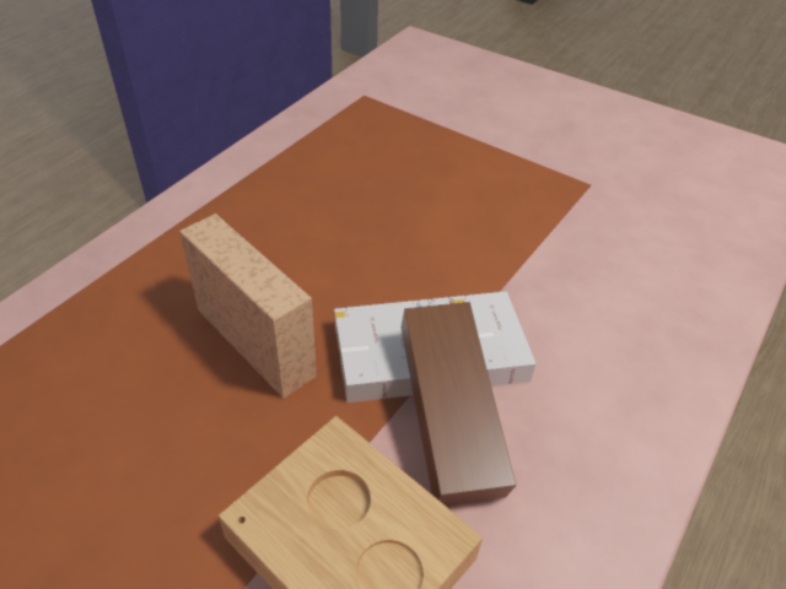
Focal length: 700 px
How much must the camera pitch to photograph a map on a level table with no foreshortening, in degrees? 44
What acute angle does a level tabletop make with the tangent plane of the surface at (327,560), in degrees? 0
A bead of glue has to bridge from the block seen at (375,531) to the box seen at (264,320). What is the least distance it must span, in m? 0.052
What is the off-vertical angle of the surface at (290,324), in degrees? 0
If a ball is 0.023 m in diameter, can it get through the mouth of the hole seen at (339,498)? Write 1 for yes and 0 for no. 1
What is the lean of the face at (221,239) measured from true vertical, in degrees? 90
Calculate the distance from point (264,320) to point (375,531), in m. 0.151
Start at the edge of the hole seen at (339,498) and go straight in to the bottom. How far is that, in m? 0.008
